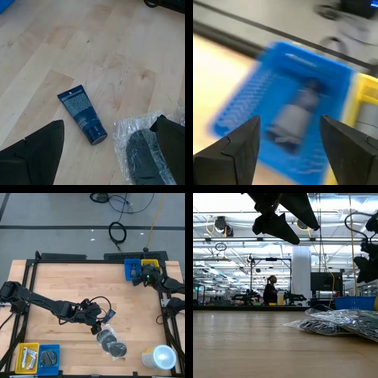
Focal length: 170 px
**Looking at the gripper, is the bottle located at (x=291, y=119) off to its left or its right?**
right

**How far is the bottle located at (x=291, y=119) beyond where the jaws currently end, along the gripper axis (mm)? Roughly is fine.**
approx. 90 millimetres

